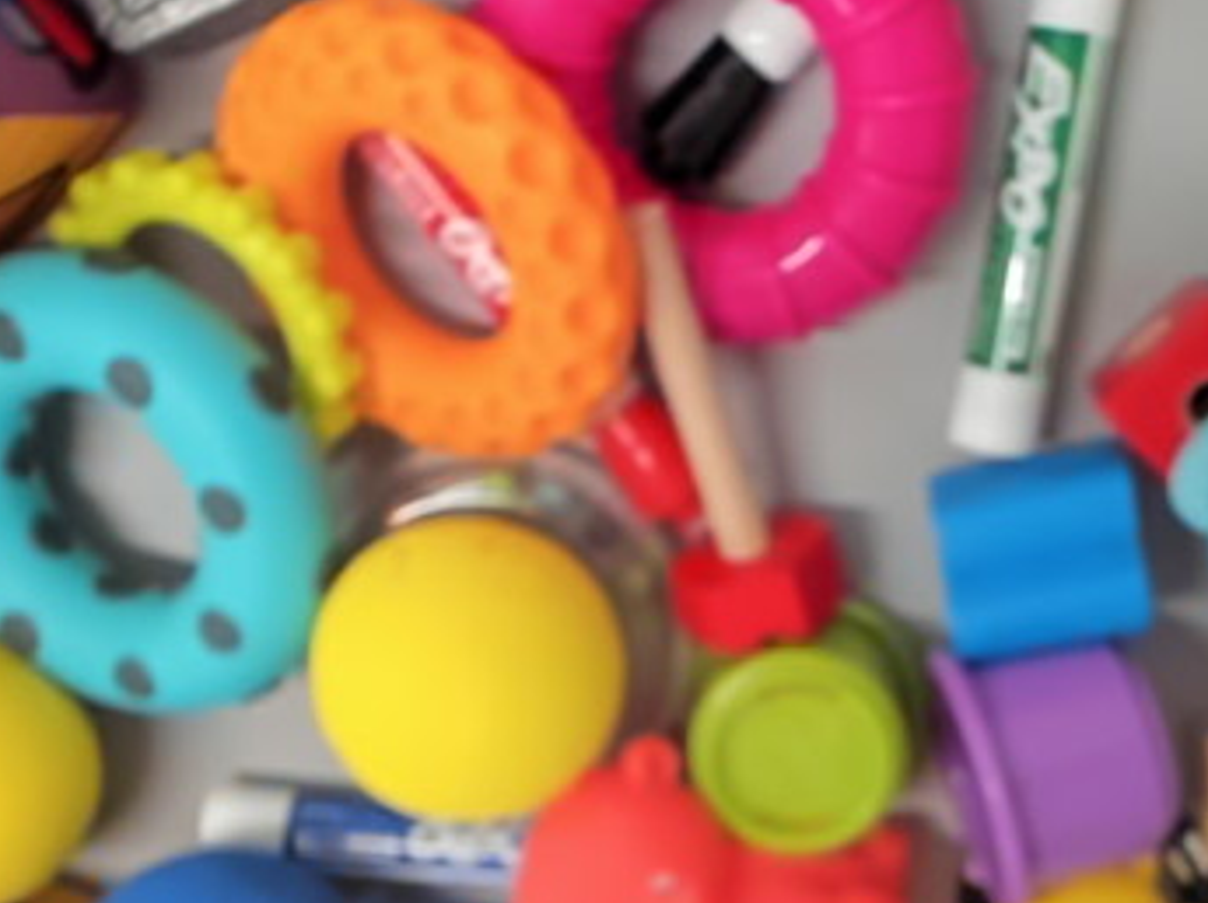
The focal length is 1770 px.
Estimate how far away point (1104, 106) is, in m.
0.347
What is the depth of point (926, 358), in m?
0.373
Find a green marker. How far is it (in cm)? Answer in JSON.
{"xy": [1059, 106], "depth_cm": 34.2}
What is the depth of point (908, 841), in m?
0.405
